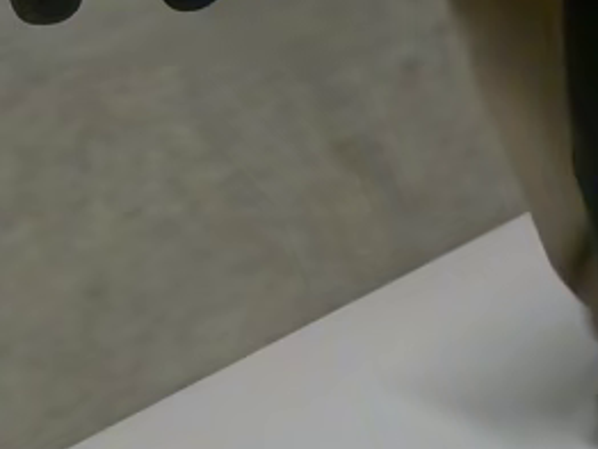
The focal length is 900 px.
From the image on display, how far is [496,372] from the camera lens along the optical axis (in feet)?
1.869

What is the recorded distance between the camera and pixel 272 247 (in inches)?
28.23

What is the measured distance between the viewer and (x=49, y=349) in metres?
0.668

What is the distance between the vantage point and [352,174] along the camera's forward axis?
0.734m

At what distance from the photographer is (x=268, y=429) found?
0.585m

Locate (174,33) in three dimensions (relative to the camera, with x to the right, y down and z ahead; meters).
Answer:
(-0.094, -0.142, 0.683)

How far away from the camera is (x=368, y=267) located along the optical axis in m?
0.743

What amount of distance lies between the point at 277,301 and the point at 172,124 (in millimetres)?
163

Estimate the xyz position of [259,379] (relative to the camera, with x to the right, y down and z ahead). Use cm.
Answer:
(-3.0, 11.6, 65.9)

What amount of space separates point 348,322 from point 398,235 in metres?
0.093

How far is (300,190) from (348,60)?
0.107 metres

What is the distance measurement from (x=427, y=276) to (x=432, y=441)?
0.225 meters

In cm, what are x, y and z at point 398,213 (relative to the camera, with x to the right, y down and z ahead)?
(8.0, -0.8, 74.8)

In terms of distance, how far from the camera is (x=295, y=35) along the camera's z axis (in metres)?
0.711

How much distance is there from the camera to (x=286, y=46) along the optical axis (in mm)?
710

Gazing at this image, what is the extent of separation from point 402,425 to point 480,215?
27.4 cm

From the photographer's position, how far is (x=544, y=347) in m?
0.578

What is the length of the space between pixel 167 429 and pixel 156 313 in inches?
3.92
